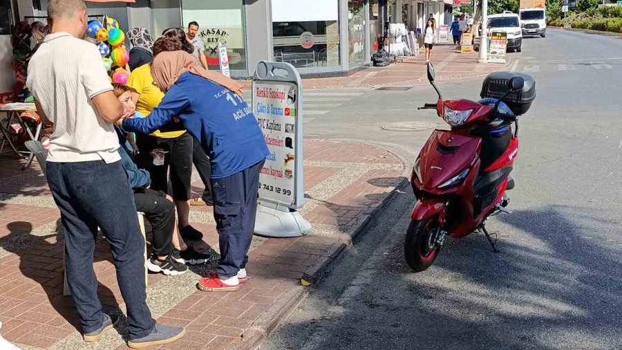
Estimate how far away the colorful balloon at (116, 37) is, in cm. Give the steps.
Edge pixels: (116, 27), (116, 45)
True size ≈ 28.3 cm
Apparent size = 45 − 27 = 18 px
Focal length ≈ 620 px
Distance from the camera = focal length × true size ÷ apparent size = 620 × 28.3 ÷ 18 = 974.8 cm
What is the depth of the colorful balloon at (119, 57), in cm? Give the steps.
Edge pixels: (122, 46), (122, 66)
True size ≈ 30.3 cm
Apparent size = 66 − 46 = 20 px
Distance from the camera = focal length × true size ÷ apparent size = 620 × 30.3 ÷ 20 = 939.3 cm
